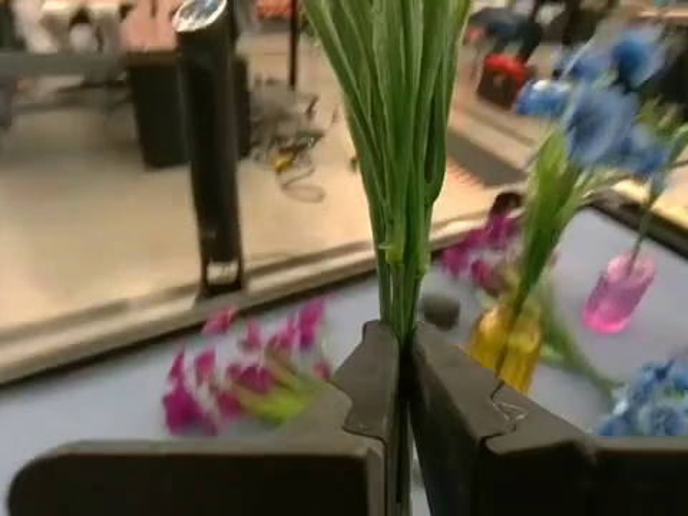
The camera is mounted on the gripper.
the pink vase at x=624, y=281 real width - 4.6 centimeters.
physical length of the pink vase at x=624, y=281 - 9.3 centimeters.
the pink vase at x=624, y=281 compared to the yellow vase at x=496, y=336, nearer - The yellow vase.
